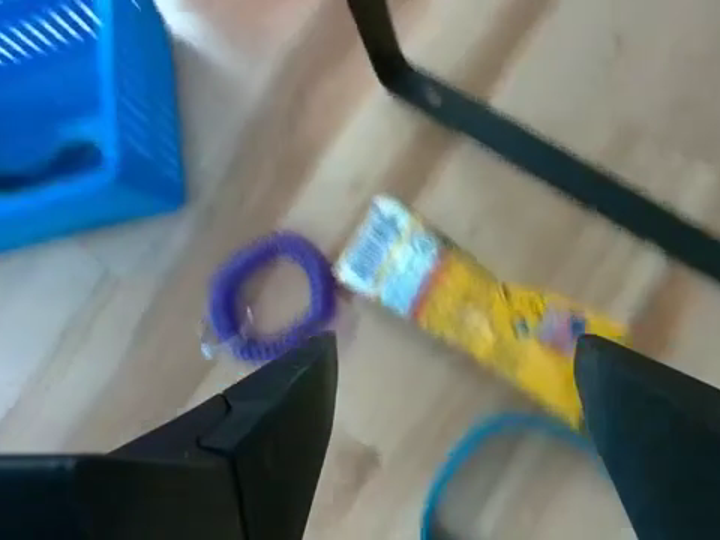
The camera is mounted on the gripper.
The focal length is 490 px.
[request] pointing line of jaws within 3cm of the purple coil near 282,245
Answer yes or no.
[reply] no
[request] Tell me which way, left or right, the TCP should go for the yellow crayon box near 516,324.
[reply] right
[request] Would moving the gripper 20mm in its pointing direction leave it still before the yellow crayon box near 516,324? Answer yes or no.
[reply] yes
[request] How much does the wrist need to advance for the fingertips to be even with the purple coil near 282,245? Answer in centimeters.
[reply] 8.8cm
